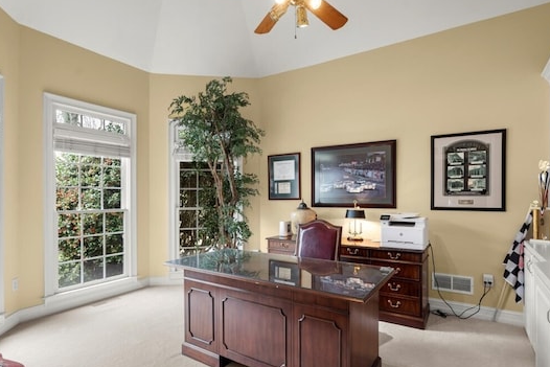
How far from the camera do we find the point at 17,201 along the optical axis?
11.5 ft

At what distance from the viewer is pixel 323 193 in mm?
4457

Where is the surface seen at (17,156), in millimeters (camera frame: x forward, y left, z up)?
(3486, 2834, 295)

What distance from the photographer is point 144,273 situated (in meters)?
4.73

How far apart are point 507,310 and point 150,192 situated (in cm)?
484

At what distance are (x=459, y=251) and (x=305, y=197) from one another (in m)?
2.08

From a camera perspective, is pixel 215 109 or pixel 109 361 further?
pixel 215 109

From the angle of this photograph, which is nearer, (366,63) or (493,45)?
(493,45)

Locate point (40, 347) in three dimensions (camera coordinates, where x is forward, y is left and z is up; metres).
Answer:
(2.86, 2.17, -1.52)

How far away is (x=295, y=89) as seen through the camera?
4.82 metres

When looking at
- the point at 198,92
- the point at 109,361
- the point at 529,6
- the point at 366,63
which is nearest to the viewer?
the point at 109,361

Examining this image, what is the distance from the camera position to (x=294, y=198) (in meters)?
4.76

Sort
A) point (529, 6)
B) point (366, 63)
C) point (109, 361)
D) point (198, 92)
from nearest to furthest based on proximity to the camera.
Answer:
point (109, 361) → point (529, 6) → point (366, 63) → point (198, 92)

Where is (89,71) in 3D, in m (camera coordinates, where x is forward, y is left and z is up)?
(4.16, 2.42, 1.45)

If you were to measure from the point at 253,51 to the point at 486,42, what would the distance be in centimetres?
309

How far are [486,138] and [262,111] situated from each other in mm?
3154

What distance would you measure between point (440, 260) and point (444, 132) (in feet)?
4.94

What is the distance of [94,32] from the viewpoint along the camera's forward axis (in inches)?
159

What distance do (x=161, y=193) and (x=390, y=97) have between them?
141 inches

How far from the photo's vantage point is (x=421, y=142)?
376cm

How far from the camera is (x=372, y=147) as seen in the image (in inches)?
160

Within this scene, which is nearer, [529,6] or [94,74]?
[529,6]

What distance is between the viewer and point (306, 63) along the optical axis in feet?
15.4
